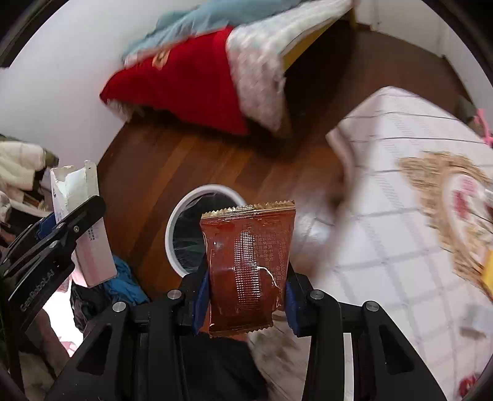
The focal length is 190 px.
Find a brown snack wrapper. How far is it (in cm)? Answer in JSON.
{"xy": [247, 240], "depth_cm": 9.7}
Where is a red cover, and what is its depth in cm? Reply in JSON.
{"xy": [194, 87], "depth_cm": 62.5}
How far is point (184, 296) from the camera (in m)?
0.076
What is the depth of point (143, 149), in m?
1.147
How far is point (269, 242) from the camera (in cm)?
9.7
